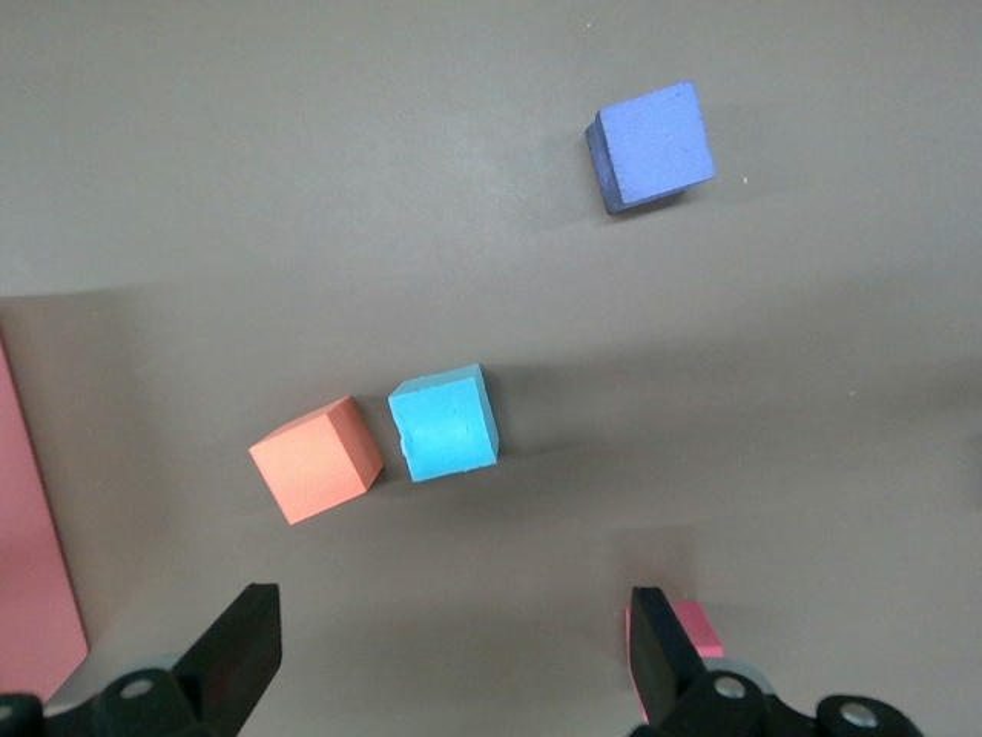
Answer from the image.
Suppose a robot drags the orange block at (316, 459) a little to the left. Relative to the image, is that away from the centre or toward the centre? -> away from the centre
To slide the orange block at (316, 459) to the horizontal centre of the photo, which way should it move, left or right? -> right
